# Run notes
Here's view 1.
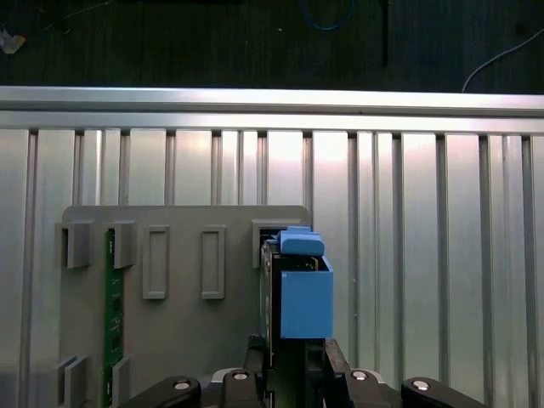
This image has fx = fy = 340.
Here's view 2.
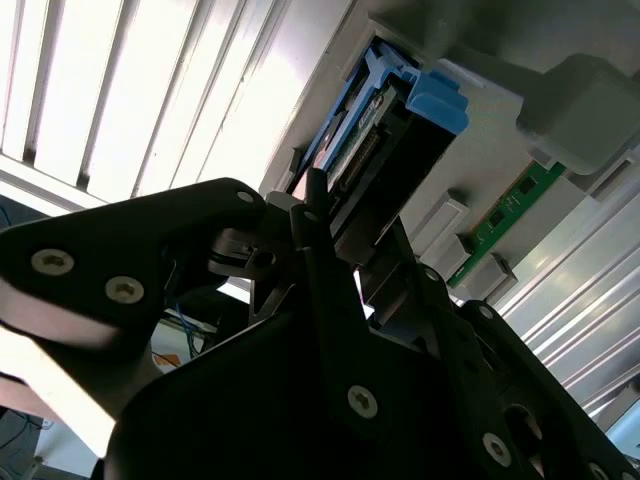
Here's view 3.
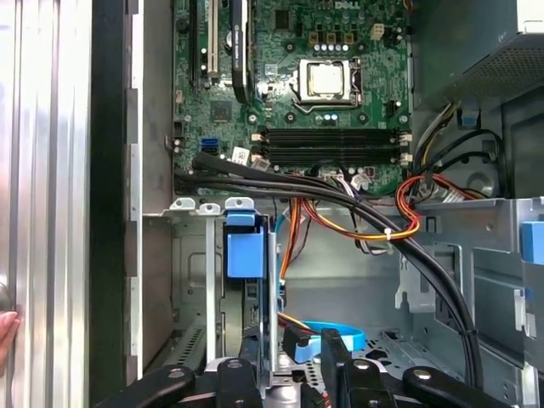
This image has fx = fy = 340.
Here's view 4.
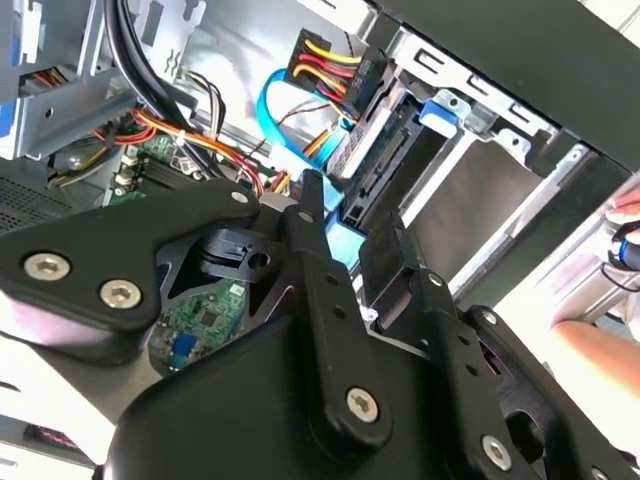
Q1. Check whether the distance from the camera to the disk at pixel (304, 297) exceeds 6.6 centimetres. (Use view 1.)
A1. yes

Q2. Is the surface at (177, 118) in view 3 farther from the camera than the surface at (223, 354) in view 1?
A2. yes

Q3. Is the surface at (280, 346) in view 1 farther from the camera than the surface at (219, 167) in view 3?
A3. no

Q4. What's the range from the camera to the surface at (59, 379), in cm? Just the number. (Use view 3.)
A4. 35.1

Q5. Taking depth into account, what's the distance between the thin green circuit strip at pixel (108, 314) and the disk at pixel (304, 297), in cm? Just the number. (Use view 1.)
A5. 19.4

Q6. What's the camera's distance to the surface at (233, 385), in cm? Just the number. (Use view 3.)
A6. 9.4

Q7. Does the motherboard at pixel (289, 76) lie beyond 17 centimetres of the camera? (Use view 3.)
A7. yes

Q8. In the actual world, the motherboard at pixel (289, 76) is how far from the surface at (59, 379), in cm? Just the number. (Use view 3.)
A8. 39.9

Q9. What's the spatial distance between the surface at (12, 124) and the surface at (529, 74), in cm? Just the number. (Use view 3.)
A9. 49.6

